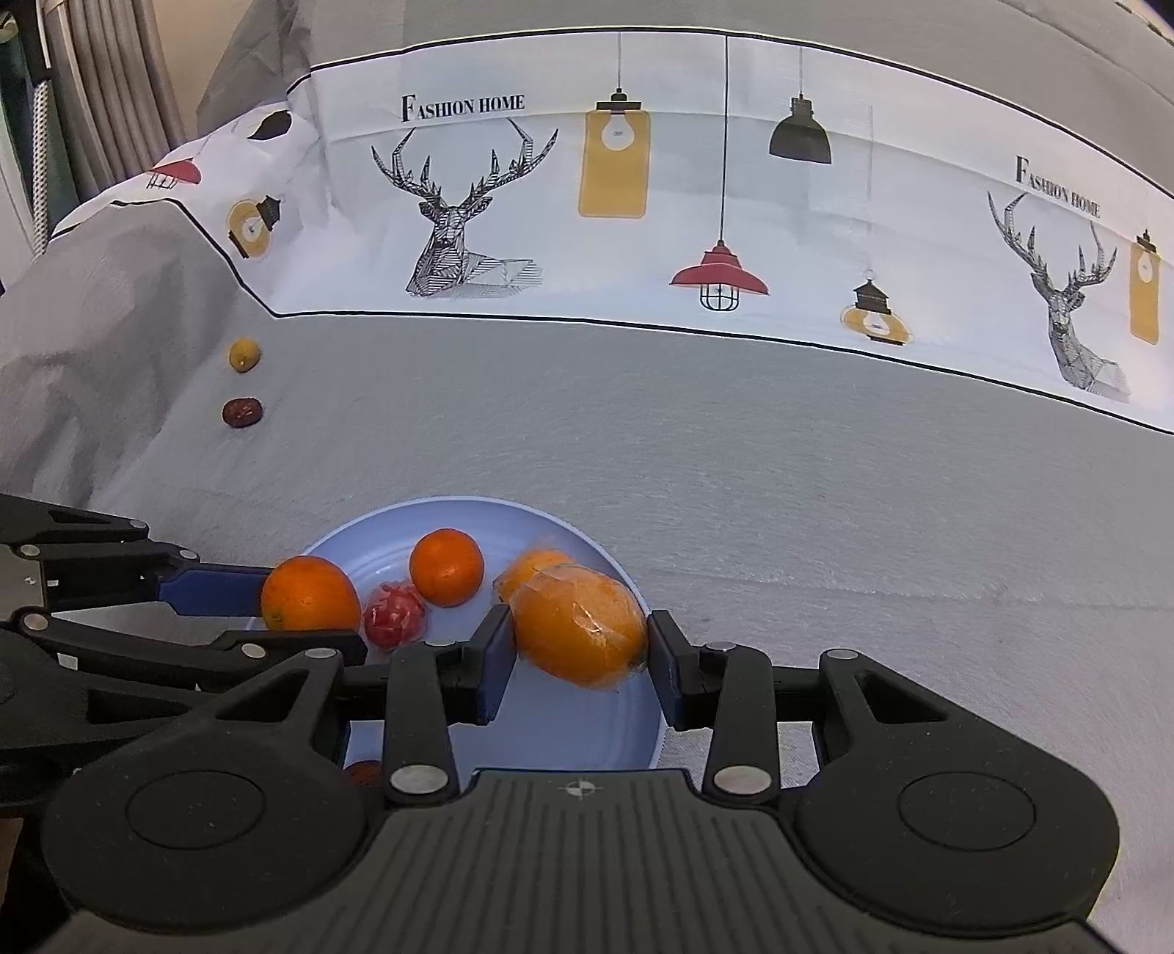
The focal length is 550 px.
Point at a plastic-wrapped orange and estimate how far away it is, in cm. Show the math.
Location: (577, 621)
Opposite edges: (559, 677), (600, 573)
Size in pixels = √((600 − 559)² + (677 − 573)²) = 112 px
Physical size ≈ 2.9 cm
Depth = focal length × physical size / size in pixels = 550 × 2.9 / 112 = 14.2 cm
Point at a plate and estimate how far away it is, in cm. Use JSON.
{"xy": [552, 723], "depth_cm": 22.3}
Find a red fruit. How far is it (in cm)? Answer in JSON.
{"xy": [397, 614], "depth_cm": 23.6}
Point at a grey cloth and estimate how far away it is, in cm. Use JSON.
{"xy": [800, 501], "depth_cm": 29.6}
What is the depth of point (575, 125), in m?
0.434
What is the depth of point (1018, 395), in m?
0.349
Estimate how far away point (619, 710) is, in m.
0.222
